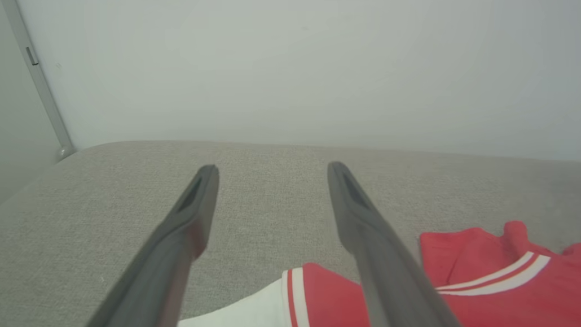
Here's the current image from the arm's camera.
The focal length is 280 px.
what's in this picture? two dark gripper fingers reach over a grey textured surface with some red and white fabric on it, and there's a pale wall behind.
Is the camera more than 0.8 m away from the spot at (149, 94)? No.
Between the spot at (407, 109) and the spot at (268, 256), which is at greater depth? spot at (407, 109)
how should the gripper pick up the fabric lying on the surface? pinch a raised fold gently between the fingers and lift it slowly.
What's farther from the viewpoint: the spot at (570, 20) or the point seen at (519, 308)? spot at (570, 20)
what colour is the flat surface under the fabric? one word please grey
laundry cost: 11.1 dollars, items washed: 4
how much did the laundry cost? the laundry cost 11.1 dollars.
